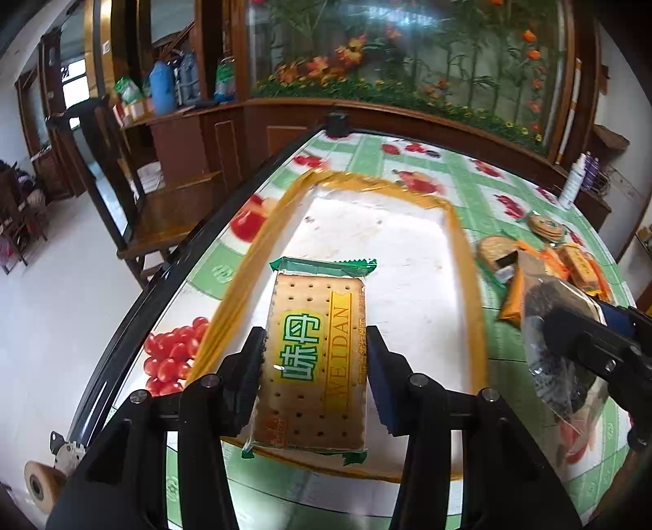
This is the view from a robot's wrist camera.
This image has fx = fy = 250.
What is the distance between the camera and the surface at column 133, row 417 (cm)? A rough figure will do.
Estimated at 5 cm.

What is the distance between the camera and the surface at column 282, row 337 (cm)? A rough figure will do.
Estimated at 11 cm.

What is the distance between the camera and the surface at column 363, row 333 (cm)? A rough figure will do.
Estimated at 11 cm.

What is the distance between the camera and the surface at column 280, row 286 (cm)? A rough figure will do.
Estimated at 12 cm.

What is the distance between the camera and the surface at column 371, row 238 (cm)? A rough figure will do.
Estimated at 27 cm.

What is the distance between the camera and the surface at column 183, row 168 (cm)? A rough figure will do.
Estimated at 130 cm.

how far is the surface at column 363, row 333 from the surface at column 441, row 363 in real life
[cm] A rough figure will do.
That's roughly 11 cm.

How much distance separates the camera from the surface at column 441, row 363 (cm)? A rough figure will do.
17 cm from the camera.

